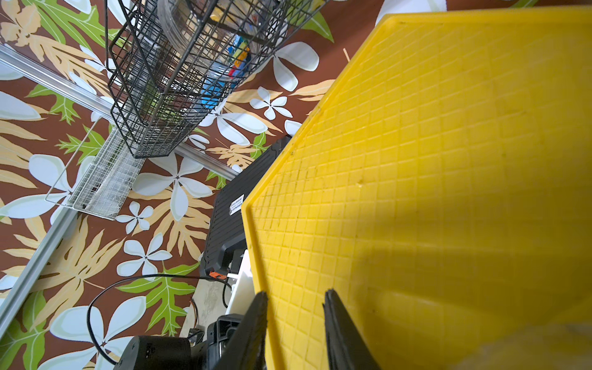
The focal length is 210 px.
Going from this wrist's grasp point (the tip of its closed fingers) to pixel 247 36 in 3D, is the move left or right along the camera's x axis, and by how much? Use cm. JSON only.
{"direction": "left", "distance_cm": 3.6}

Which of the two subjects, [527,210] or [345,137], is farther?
[345,137]

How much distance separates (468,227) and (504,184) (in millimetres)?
19

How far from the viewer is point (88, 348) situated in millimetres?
582

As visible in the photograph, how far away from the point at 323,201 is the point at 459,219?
0.073 meters

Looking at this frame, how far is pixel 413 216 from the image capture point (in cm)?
9.4

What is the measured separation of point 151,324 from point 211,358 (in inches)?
25.86

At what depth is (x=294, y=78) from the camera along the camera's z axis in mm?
383

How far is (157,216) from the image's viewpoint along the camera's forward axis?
0.727 metres

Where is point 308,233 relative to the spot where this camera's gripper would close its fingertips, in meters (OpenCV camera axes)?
(0.009, -0.020, 0.041)

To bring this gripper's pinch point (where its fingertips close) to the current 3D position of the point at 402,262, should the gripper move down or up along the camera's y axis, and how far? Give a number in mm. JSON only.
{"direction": "up", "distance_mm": 19}

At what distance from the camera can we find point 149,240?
705mm

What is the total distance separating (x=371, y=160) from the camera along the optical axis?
0.122 metres

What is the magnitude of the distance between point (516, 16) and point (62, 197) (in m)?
0.896

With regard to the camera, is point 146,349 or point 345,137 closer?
point 345,137

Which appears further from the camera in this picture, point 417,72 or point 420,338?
point 417,72

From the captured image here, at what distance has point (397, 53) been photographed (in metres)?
0.139

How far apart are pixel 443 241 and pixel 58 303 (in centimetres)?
88.2

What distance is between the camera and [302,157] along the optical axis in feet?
0.570

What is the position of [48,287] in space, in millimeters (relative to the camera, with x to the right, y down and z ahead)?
(-648, 253, 546)

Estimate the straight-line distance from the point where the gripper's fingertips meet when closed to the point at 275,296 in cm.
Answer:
4.7

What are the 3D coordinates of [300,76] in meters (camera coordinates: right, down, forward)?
(0.010, -0.183, 0.375)

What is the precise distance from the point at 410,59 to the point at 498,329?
0.433ft

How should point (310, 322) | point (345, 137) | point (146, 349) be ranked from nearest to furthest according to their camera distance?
1. point (310, 322)
2. point (345, 137)
3. point (146, 349)

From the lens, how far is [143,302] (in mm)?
677

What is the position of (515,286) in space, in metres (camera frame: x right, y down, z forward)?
(0.067, 0.029, 0.063)

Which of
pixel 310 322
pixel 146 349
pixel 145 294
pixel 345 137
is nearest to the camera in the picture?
pixel 310 322
